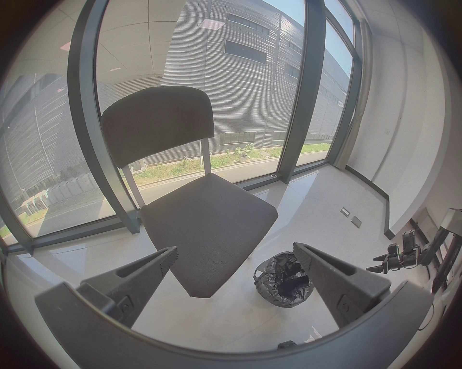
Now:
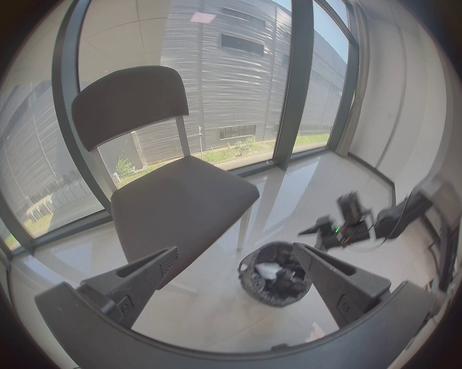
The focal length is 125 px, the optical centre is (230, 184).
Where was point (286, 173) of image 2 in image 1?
[288, 186]
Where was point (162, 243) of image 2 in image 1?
[207, 259]
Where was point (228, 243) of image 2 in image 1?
hidden
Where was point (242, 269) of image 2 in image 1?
[257, 276]
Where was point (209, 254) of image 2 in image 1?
hidden
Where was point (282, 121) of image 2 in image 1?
[287, 137]
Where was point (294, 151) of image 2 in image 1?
[296, 165]
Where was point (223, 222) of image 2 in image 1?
[254, 239]
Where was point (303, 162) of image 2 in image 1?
[303, 175]
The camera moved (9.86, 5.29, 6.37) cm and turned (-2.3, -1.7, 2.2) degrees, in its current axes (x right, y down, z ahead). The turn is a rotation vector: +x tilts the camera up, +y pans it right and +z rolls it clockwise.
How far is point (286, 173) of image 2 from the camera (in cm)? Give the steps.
Same point in image 1: (288, 186)
Lens distortion: small
Corrected for the turn = (288, 186) rotated by (2.3, 1.7, -2.2) degrees = (293, 179)
Shift in x = 293 - 286 = 7 px, too small to triangulate
Depth by eye: about 121.4 cm
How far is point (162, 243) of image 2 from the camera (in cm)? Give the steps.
Same point in image 1: (207, 259)
Lens distortion: too large to triangulate
Depth by eye: about 22.0 cm
